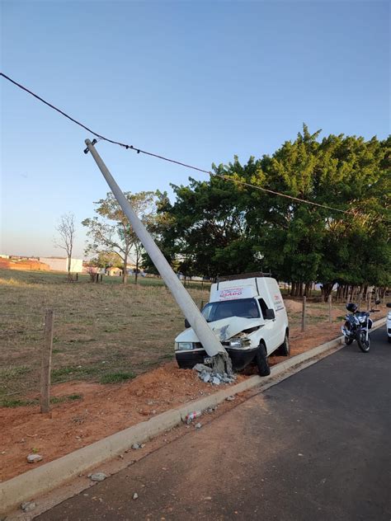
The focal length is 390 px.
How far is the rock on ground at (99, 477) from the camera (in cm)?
384.6
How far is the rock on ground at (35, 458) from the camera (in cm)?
393.6
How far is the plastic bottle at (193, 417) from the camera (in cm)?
554.1
